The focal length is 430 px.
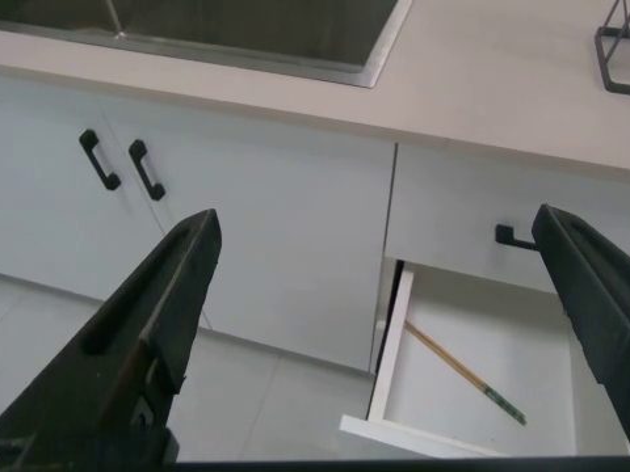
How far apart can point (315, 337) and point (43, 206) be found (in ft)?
1.752

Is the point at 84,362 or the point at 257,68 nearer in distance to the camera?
the point at 84,362

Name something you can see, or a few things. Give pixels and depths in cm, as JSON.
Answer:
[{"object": "open drawer", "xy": [521, 327], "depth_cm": 71.8}]

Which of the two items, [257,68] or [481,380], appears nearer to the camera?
[257,68]

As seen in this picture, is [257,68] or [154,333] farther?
[257,68]

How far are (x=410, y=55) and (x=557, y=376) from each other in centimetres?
55.6

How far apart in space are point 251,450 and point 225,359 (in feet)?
0.706

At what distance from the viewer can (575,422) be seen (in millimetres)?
612

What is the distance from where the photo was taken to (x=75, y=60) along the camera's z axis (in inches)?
20.21

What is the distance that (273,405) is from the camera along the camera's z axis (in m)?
0.958

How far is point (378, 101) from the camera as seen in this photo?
436 millimetres

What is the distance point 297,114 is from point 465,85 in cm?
18.1

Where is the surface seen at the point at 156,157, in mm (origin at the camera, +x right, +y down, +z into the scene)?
(-207, -102, 568)

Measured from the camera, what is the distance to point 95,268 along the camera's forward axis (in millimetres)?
881

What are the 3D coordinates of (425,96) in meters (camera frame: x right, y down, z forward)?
(0.115, -0.146, 0.436)

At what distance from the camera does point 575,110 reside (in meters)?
0.412

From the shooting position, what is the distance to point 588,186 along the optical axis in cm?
40.2

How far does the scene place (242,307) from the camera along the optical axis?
0.821 metres
